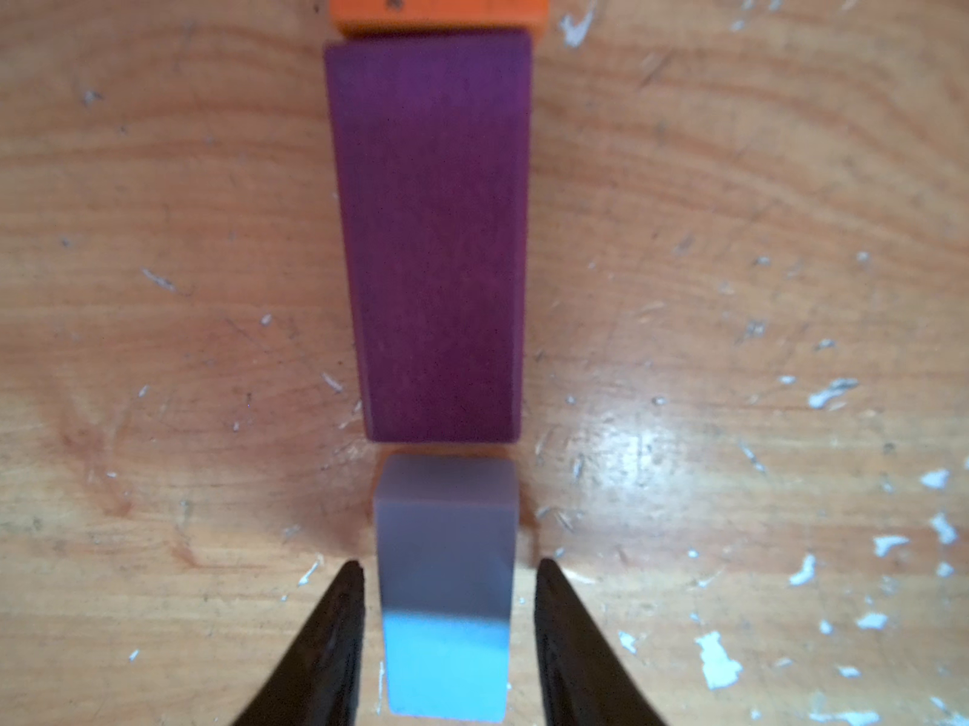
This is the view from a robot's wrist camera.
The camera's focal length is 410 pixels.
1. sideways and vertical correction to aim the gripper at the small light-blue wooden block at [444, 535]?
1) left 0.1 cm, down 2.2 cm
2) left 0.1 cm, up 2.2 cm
2
